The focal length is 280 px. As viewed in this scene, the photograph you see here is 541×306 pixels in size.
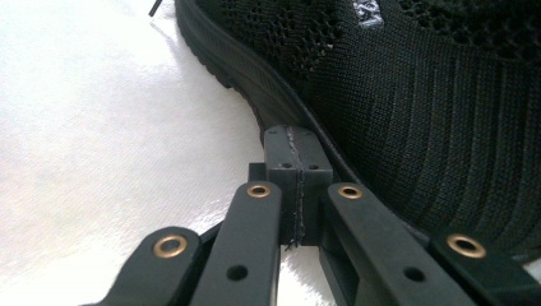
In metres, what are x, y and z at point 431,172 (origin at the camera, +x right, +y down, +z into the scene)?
(0.066, 0.008, 0.112)

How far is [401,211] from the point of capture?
0.098 metres

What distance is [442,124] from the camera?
114mm

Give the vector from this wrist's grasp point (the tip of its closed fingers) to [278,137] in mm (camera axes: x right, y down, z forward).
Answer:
(-6, -9, 5)

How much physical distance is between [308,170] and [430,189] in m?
0.050

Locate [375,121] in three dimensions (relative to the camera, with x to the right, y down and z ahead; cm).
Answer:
(4.6, -1.4, 12.1)

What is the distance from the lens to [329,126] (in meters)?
0.125

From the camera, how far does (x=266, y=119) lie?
18.3 cm

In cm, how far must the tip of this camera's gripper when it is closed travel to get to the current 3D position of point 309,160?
1.9

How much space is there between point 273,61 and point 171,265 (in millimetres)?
134

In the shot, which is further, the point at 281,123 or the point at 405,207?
the point at 281,123

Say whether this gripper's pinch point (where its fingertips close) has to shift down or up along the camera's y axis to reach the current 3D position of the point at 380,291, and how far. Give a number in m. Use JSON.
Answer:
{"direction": "down", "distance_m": 0.024}

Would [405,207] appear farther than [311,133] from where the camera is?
No

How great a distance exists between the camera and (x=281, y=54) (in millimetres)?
159

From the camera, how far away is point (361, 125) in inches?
4.90

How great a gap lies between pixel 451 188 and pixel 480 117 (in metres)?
0.033

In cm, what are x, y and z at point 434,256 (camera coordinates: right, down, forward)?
(3.6, 2.3, 6.0)

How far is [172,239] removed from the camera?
6.2 centimetres

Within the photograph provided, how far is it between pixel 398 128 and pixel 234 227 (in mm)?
88

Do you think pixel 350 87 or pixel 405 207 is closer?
pixel 405 207

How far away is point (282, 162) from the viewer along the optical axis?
3.56 inches

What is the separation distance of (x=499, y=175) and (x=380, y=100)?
2.11 inches

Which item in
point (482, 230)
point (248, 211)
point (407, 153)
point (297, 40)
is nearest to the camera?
point (248, 211)

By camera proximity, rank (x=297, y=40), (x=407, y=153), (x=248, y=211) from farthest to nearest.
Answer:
(x=297, y=40), (x=407, y=153), (x=248, y=211)

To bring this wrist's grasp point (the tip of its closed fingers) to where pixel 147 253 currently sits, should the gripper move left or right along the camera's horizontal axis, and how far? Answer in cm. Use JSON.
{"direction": "left", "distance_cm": 3.6}

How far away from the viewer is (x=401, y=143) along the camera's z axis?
117 mm

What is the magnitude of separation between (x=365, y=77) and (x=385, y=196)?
5.7cm
